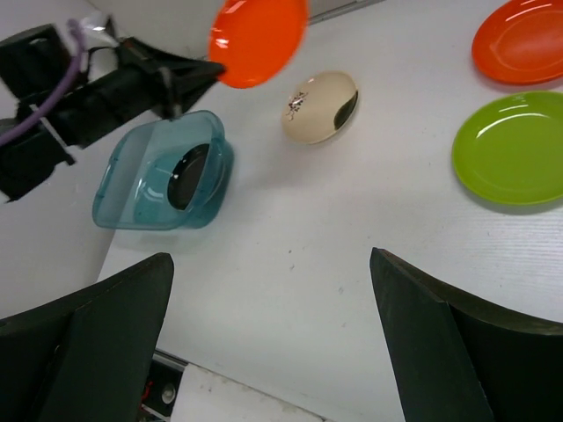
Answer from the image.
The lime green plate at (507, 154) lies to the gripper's right.
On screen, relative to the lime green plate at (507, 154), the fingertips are lower.
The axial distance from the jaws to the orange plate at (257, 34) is 37.2cm.
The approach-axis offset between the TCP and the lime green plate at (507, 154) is 24.0cm.
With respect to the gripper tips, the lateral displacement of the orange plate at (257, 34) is 2.6cm to the left.
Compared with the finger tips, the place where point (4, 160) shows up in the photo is higher.
